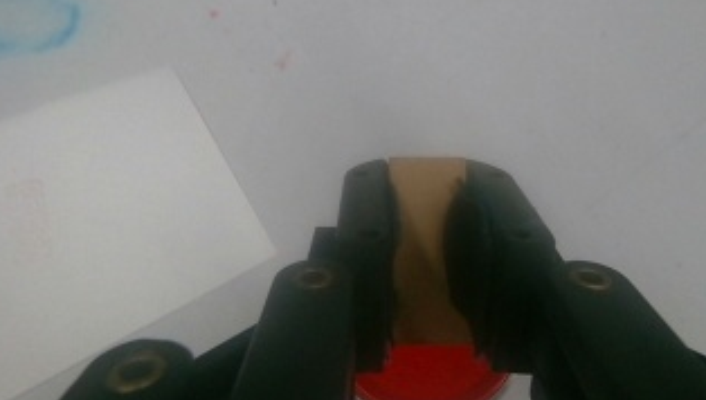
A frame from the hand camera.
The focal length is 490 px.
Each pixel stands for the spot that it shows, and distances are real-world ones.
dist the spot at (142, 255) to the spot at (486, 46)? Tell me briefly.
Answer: Estimated: 7.4 inches.
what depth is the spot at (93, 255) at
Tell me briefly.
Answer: 7.5 inches from the camera.
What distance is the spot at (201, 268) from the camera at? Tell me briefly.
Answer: Somewhere near 7.6 inches.
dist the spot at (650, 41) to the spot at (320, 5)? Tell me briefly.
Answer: 7.1 inches
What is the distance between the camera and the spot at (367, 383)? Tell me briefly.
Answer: It's roughly 6.6 inches from the lens.
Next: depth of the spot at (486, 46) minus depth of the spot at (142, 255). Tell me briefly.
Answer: The gap is 2.0 inches.
